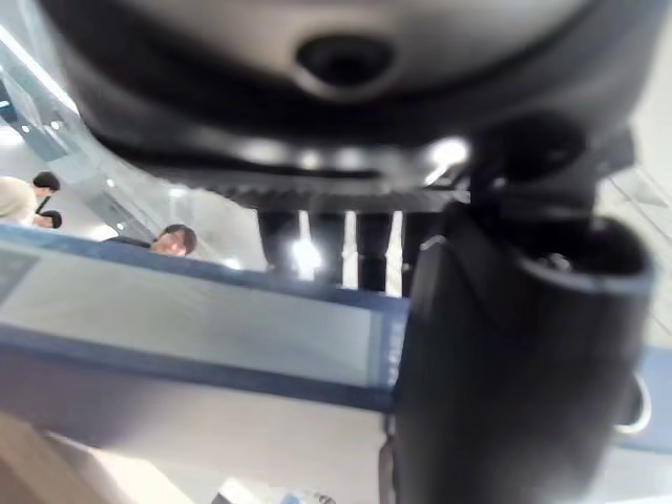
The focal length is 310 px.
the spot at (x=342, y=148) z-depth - 5.3 centimetres
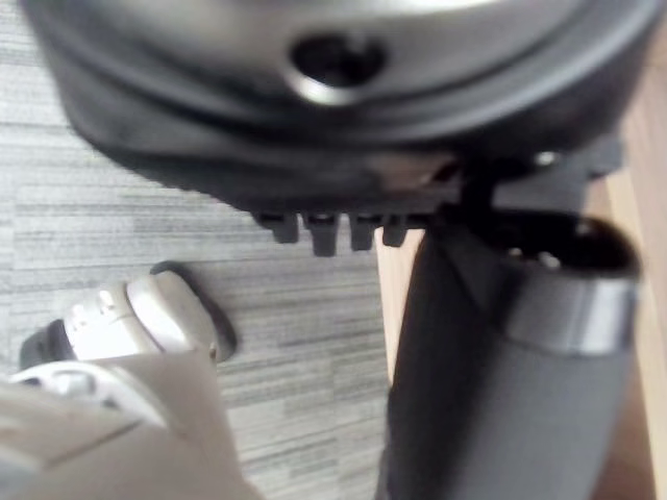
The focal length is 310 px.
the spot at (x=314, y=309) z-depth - 61.0 centimetres
